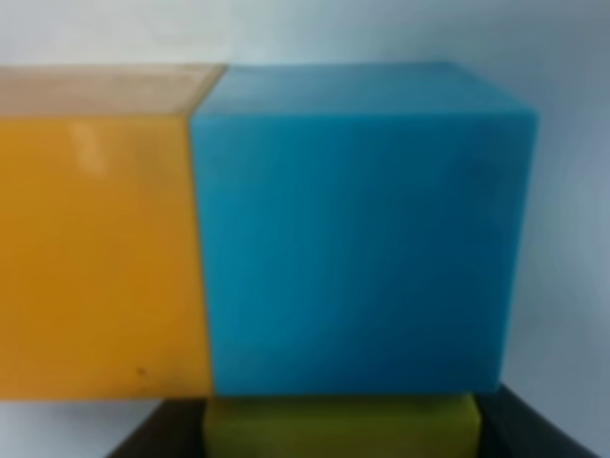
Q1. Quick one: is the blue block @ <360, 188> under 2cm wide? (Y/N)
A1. N.

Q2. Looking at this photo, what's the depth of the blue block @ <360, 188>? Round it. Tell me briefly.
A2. The depth of the blue block @ <360, 188> is 7cm.

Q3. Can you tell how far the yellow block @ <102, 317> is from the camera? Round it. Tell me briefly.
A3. Relative to the camera, the yellow block @ <102, 317> sits at a depth of 8cm.

